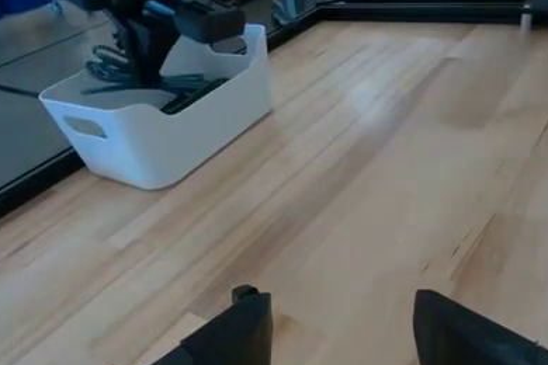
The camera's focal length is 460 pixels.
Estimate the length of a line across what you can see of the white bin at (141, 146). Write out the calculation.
Physical size ≈ 20.1 cm
Opposite edges: (73, 145), (269, 80)
Apparent size = √((269 − 73)² + (145 − 80)²) = 206 px
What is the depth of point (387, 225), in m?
0.320
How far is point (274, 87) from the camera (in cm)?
55.0
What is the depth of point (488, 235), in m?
0.296
